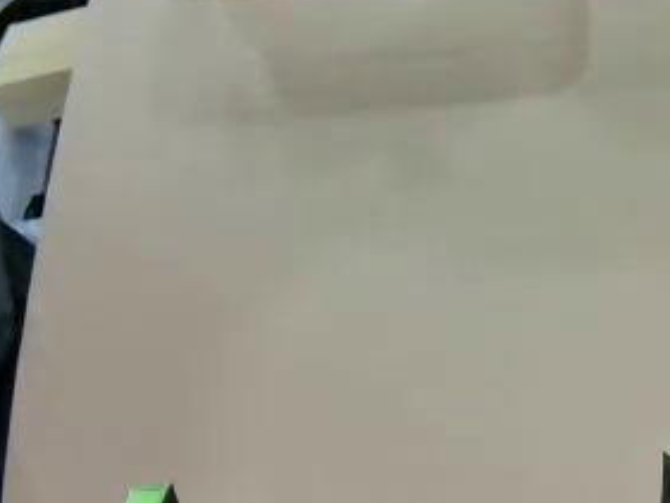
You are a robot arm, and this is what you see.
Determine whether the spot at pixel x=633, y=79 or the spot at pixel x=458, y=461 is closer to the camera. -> The spot at pixel x=458, y=461
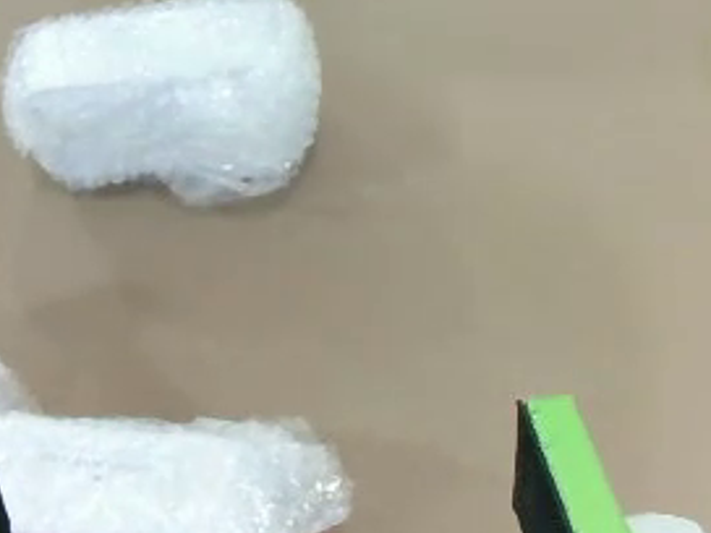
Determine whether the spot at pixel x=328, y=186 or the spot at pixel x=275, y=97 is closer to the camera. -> The spot at pixel x=275, y=97
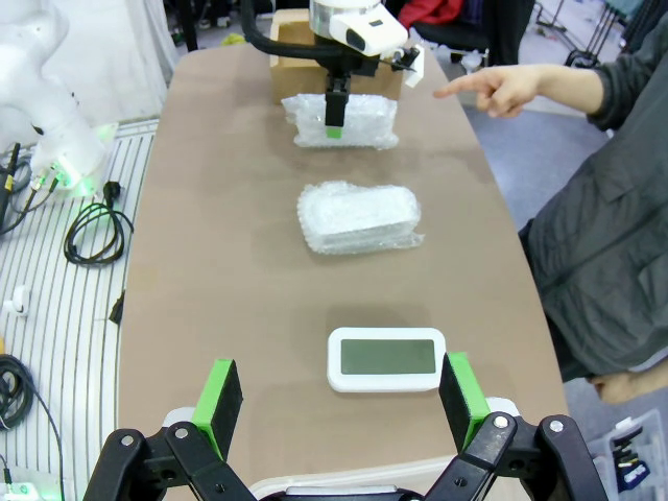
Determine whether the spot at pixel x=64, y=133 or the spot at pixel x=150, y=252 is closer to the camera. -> The spot at pixel x=150, y=252
